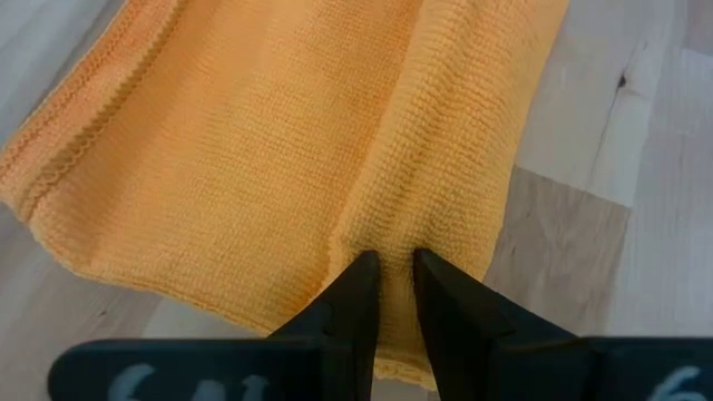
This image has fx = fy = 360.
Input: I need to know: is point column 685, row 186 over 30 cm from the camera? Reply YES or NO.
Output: NO
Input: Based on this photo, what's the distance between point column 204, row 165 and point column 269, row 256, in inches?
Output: That's roughly 1.5 in.
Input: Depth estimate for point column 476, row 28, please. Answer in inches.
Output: Close to 4.2 in.
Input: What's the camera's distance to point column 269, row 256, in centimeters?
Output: Roughly 10.4 cm.
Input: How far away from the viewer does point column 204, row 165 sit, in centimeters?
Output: Point column 204, row 165 sits about 11.4 cm away.
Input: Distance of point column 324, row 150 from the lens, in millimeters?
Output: 114 mm, roughly.
